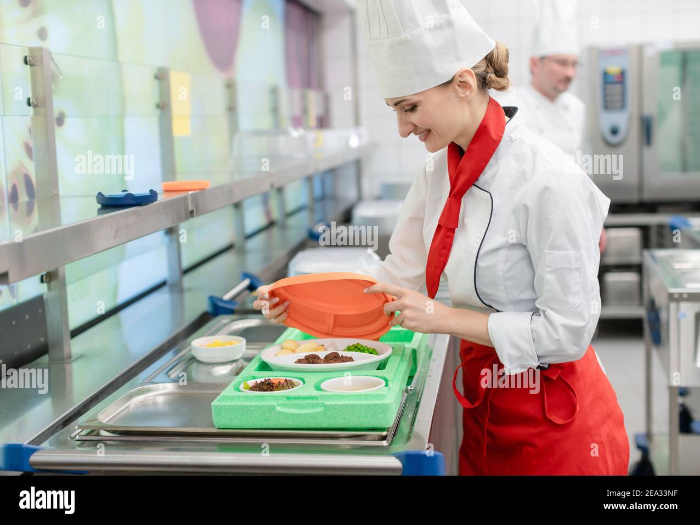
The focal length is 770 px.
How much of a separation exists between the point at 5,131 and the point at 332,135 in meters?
2.23

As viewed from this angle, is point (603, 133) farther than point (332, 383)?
Yes

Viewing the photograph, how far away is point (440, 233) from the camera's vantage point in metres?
1.62

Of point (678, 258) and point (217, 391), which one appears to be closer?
point (217, 391)

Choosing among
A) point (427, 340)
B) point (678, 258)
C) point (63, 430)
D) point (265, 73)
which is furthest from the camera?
point (265, 73)

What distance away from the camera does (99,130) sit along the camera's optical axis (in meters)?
2.23

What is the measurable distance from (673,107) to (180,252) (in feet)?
12.1

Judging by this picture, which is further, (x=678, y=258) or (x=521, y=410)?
(x=678, y=258)

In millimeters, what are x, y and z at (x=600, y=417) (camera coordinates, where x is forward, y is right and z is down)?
(1627, 531, 327)

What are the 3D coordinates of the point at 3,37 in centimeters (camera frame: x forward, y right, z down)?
(181, -82, -53)

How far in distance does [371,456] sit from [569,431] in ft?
1.63

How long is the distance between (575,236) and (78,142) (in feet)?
4.56

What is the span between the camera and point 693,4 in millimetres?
5189

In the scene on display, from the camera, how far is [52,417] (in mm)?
1545

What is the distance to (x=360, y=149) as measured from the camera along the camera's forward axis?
4.47 metres

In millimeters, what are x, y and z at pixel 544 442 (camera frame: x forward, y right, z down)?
(1602, 405, 376)

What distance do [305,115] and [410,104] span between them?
3.04 meters

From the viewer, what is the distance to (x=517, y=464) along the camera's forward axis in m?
1.64

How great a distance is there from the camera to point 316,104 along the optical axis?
485 cm

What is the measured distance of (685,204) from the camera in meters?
5.23

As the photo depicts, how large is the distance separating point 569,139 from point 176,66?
2264 millimetres

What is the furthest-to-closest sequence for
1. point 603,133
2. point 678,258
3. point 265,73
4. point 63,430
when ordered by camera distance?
point 603,133, point 265,73, point 678,258, point 63,430

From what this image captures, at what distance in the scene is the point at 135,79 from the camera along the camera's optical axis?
220 cm
